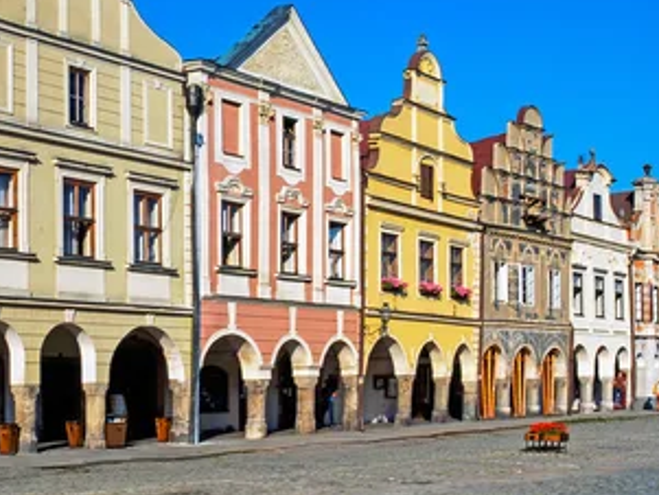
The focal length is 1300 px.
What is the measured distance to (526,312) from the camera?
166 feet

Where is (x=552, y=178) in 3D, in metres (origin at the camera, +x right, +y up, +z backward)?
(9.10, 2.81, -53.34)

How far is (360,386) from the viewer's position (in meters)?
40.1

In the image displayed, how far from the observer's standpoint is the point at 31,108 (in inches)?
1145

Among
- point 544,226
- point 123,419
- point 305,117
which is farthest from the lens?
point 544,226

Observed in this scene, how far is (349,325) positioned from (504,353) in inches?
430

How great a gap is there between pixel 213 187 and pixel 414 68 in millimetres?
12221

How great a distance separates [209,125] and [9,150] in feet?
23.4

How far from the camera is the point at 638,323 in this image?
198 feet

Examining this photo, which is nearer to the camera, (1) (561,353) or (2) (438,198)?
(2) (438,198)

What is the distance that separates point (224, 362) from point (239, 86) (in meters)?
8.21

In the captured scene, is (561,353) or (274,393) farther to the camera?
(561,353)

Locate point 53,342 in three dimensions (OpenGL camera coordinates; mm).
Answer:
(-6760, -2333, -31807)

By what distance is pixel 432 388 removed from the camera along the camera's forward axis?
152 ft

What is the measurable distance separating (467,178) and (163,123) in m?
16.7

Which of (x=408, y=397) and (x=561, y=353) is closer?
(x=408, y=397)

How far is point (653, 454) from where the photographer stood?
3071 centimetres

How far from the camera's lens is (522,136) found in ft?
168

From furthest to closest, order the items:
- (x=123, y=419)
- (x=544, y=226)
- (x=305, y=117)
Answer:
(x=544, y=226), (x=305, y=117), (x=123, y=419)

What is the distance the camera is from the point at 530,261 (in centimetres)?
5130

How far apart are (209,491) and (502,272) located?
30337 millimetres

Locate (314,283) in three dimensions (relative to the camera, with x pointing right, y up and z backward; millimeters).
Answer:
(-450, -1058, -38174)

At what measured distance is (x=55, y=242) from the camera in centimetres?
2965
